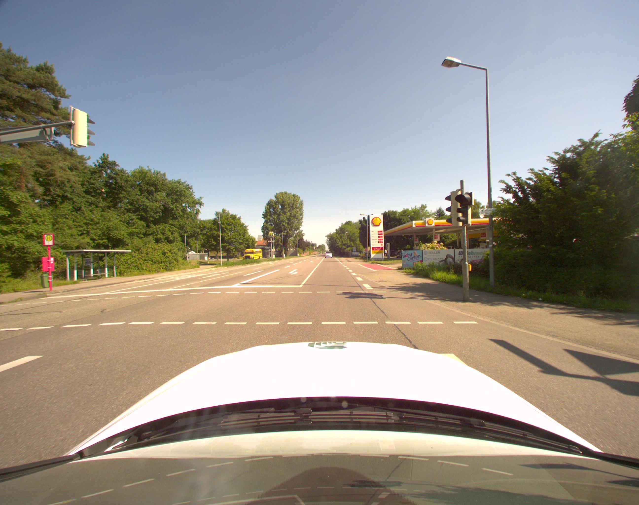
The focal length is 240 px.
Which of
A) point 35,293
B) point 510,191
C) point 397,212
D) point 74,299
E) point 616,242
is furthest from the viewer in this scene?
point 397,212

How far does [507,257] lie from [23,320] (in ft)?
52.3

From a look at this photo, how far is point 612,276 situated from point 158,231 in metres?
39.8

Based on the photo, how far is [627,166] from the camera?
6648 mm

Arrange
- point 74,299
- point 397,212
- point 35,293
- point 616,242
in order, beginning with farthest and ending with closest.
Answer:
1. point 397,212
2. point 35,293
3. point 74,299
4. point 616,242

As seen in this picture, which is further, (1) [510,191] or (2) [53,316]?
(1) [510,191]

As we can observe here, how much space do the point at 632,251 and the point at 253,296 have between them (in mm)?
11001

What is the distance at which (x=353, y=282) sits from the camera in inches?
460

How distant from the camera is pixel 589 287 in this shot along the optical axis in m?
7.22

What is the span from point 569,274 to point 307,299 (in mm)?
8366

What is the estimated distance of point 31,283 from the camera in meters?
15.1

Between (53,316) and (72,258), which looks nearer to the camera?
(53,316)

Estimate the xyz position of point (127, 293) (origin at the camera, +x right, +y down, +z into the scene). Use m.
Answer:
(-8.88, 1.89, 10.79)

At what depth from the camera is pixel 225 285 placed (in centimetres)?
1154

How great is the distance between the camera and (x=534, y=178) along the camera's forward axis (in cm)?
818

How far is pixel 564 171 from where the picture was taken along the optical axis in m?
8.03

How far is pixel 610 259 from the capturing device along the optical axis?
696cm

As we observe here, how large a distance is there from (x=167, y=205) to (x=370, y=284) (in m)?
33.0

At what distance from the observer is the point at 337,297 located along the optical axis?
805 centimetres

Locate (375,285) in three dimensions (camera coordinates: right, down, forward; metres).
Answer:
(2.36, 1.54, 10.95)

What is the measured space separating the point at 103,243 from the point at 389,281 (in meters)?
28.0

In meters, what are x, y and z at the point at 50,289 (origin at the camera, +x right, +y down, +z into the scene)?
(-14.46, 1.99, 12.66)

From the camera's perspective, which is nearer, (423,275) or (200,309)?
(200,309)
